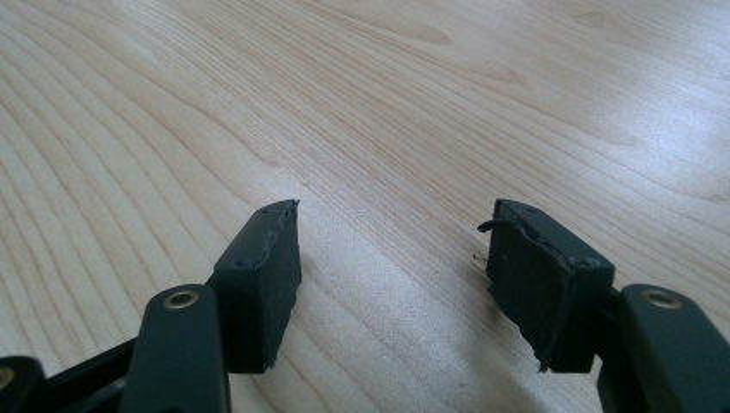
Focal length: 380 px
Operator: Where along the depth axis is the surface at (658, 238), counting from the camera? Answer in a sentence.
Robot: I'd say 11.3 centimeters.
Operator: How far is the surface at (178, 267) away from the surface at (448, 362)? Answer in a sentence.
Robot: It comes to 8.1 centimeters.
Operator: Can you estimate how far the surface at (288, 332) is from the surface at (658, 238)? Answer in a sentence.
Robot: I get 11.4 centimeters.
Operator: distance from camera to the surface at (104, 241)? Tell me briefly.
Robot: Looks like 11.4 centimeters.
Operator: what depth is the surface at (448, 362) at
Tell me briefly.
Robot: Around 9.6 centimeters.
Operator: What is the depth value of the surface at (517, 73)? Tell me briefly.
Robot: Estimated at 15.2 centimeters.
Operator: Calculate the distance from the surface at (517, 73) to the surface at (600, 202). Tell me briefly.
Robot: Roughly 6.3 centimeters.
